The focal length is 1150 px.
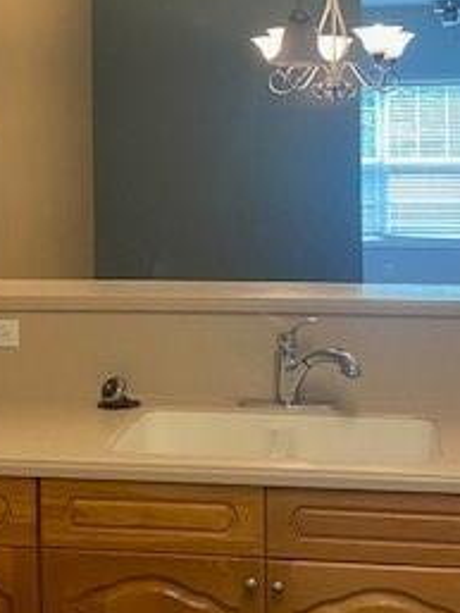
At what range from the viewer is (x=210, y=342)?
3.01 meters

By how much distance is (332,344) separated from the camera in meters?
2.96

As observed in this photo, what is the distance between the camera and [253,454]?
9.36 feet

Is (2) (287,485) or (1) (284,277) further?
(1) (284,277)

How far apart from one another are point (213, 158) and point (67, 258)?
3.06 feet

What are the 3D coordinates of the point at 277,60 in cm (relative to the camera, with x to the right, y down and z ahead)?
(13, -67, 310)

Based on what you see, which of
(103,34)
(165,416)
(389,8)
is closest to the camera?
(165,416)

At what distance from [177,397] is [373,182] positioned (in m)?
7.09

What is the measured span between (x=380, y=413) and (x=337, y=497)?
1.66ft

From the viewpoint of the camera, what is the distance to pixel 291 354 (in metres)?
2.93

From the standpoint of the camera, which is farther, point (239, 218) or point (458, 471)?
point (239, 218)

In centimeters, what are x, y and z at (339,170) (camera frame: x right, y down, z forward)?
(55, -69, 574)

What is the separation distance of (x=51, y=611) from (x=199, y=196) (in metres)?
3.54

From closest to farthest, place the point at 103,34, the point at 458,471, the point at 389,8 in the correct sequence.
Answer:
the point at 458,471 → the point at 103,34 → the point at 389,8

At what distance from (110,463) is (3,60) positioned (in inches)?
99.8

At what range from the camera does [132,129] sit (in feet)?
19.0

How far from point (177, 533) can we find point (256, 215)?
11.5 feet

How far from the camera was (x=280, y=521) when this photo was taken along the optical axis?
2.40 metres

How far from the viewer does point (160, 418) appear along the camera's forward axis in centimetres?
288

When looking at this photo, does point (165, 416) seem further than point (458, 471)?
Yes

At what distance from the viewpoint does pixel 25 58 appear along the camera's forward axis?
15.7 ft

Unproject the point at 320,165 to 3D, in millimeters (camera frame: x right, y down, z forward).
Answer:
(458, -711, 5753)

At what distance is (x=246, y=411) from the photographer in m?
2.89
